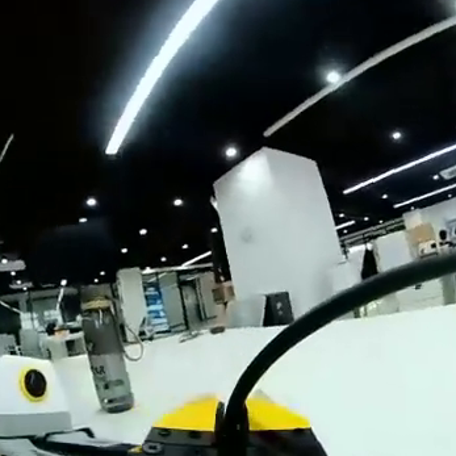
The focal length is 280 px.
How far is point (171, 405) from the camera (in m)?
0.481
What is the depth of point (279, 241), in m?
2.888
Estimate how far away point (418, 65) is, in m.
1.897
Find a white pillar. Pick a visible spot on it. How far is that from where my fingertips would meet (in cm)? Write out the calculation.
Where the fingertips would meet: pixel (253, 377), depth ≈ 12.8 cm
White pillar: pixel (273, 209), depth ≈ 290.4 cm
Forward = object depth - fingertip depth = 290.4 - 12.8 = 277.6 cm
Right of the fingertips ≈ 45.5 cm
Down from the fingertips ≈ -63.9 cm
Distance = √(forward² + right² + down²) = √(277.6² + 45.5² + (-63.9)²) = 288.5 cm
